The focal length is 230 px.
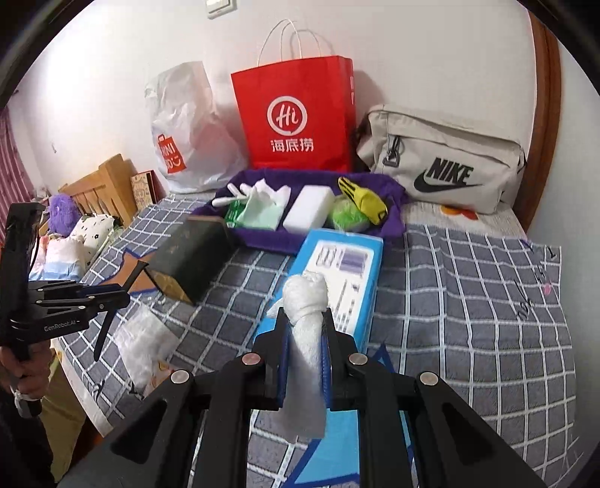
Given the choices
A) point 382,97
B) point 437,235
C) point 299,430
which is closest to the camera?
point 299,430

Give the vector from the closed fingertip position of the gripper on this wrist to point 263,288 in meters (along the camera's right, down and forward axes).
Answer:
(-0.055, 0.006, 0.168)

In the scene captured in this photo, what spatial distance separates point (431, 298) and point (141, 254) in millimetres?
501

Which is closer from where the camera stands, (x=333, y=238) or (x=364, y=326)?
(x=364, y=326)

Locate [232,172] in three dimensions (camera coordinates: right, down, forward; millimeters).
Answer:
(-172, -199, 507)

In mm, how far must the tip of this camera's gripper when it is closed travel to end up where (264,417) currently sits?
133

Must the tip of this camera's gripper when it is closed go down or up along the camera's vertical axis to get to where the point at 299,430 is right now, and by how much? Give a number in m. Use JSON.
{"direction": "down", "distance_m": 0.047}

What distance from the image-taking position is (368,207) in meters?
0.31

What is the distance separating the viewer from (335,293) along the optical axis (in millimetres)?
209

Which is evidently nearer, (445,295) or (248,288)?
(445,295)

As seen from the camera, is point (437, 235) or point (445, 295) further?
point (437, 235)

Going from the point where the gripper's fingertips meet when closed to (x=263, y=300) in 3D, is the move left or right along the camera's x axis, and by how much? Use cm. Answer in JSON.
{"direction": "left", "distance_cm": 5.3}

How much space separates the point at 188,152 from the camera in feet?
1.39

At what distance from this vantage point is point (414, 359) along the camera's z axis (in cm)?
20.1

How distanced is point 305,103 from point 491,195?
0.41 m

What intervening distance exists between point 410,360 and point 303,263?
0.504 ft

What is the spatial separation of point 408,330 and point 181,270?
0.28 meters

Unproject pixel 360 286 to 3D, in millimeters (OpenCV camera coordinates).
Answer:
(52, 29, 212)

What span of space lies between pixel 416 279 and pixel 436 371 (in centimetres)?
12.6

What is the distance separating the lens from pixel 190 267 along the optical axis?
10.54 inches

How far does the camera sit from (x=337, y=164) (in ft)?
1.45

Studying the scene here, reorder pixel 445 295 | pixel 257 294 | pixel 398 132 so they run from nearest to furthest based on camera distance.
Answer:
pixel 445 295, pixel 257 294, pixel 398 132

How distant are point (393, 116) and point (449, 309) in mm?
343

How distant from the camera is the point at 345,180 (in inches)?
14.49

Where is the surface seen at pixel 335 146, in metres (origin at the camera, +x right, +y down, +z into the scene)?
(0.061, -0.214, 0.418)

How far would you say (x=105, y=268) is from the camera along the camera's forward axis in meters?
0.36

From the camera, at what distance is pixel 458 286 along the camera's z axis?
0.847 ft
